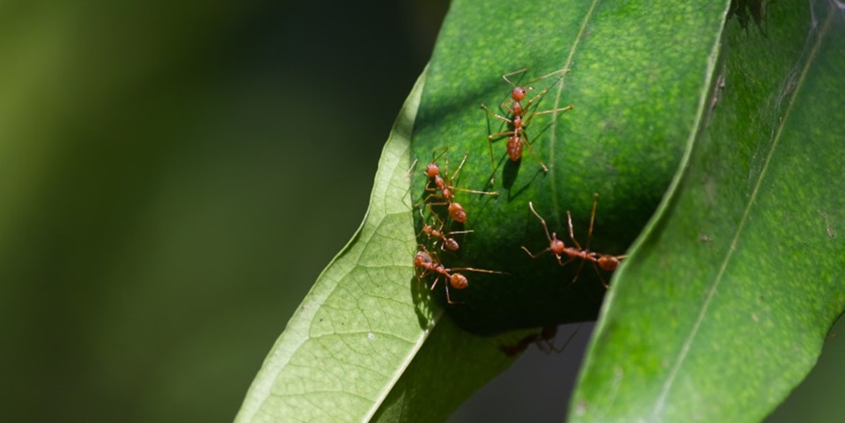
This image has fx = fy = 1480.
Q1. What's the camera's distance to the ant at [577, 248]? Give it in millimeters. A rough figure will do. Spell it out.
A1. One hundred fifty-nine millimetres

